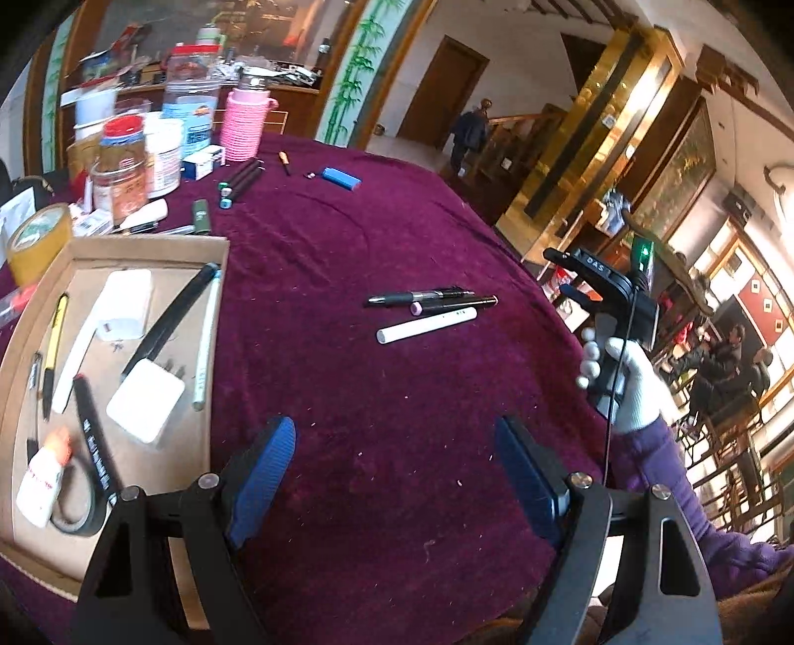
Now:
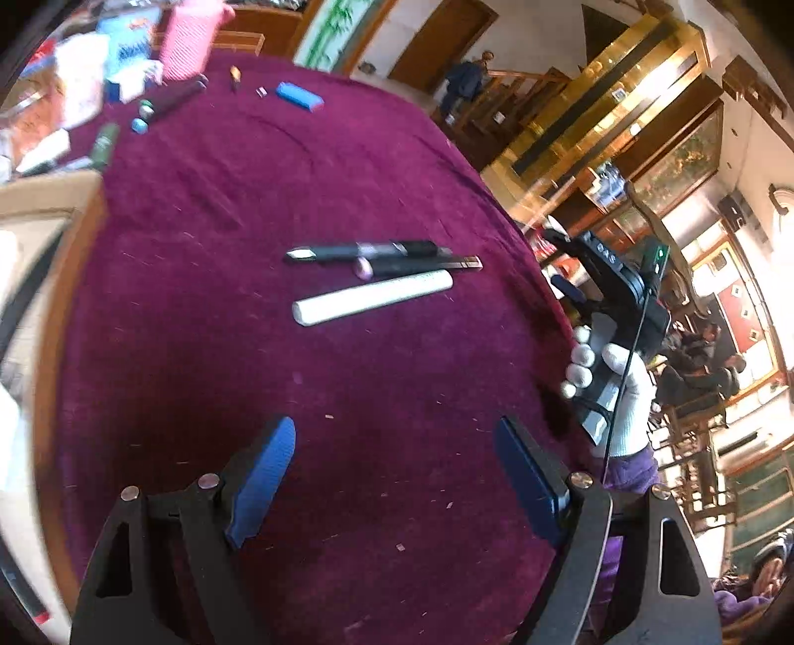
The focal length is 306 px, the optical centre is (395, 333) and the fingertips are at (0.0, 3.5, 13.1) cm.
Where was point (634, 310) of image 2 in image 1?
[625, 305]
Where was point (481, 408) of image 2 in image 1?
[506, 405]
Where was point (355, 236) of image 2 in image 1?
[406, 287]
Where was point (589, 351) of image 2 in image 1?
[595, 347]
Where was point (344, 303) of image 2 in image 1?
[408, 330]
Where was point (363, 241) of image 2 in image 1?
[412, 290]
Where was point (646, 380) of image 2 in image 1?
[646, 363]
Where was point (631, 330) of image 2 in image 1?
[625, 322]
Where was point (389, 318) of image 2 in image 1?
[437, 339]
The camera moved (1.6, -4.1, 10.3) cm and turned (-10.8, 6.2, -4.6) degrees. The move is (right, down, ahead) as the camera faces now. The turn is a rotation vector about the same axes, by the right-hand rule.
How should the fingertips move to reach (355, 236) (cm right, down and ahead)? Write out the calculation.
In image 1: (406, 287)
Lens distortion: too large to triangulate
Estimated depth ~ 25.0 cm
Right of the camera ~ -3.4 cm
Down from the camera ~ -8.3 cm
From the fingertips = (right, down, depth) - fingertips = (-3.4, -8.3, 25.0) - (0.0, 3.5, 13.1) = (-3.4, -11.8, 11.9) cm
Between the fingers? no
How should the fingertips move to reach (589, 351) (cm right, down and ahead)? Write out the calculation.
In image 1: (595, 347)
Lens distortion: too large to triangulate
Estimated depth ~ 24.7 cm
Right of the camera ~ 18.5 cm
Down from the camera ~ 1.7 cm
From the fingertips = (right, down, depth) - fingertips = (18.5, 1.7, 24.7) - (0.0, 3.5, 13.1) = (18.5, -1.8, 11.6) cm
Between the fingers? no
